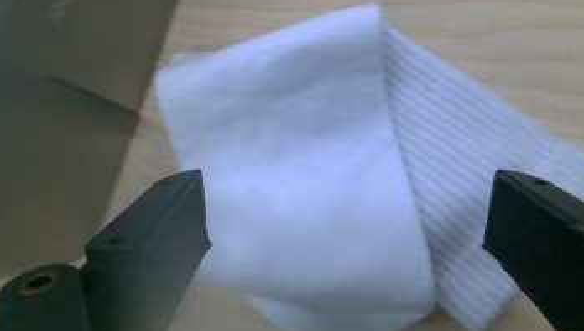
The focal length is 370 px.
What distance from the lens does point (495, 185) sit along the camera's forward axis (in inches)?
3.42

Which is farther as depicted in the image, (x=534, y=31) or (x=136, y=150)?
(x=136, y=150)

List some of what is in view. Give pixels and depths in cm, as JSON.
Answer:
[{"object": "folded sock", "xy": [328, 183], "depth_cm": 13.1}]

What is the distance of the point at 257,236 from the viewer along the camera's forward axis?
13.0 centimetres

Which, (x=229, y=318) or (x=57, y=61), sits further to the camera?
(x=229, y=318)

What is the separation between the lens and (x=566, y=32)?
0.128 m

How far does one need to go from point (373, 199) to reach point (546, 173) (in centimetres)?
6.2

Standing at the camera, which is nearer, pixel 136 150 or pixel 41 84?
pixel 41 84

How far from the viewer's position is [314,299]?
0.416 ft

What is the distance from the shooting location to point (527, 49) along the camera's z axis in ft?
0.430

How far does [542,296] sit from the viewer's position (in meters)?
0.073

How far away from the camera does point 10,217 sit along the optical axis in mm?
120

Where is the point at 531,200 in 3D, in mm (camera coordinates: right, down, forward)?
(51, 8, 75)

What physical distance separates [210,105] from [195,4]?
66 millimetres

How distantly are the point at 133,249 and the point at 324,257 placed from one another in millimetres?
74

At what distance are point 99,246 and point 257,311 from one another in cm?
8.9

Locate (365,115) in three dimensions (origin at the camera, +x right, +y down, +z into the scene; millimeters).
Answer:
(27, -19, 134)

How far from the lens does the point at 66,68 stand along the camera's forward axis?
0.406 ft
